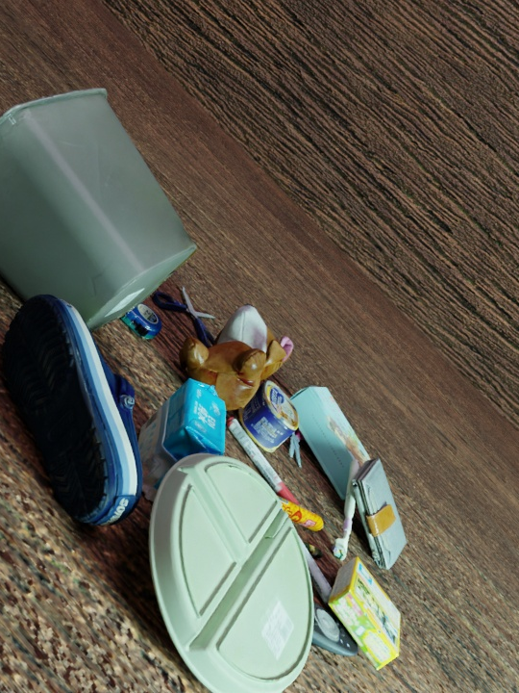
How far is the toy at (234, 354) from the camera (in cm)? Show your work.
Opposite edges: (255, 308), (190, 378)
Actual size ≈ 12.9 cm
Size in the image = √((255 − 190)² + (378 − 308)²) = 96 px
Focal length ≈ 880 px
Distance from the camera = focal length × actual size / size in the image = 880 × 12.9 / 96 = 118.2 cm
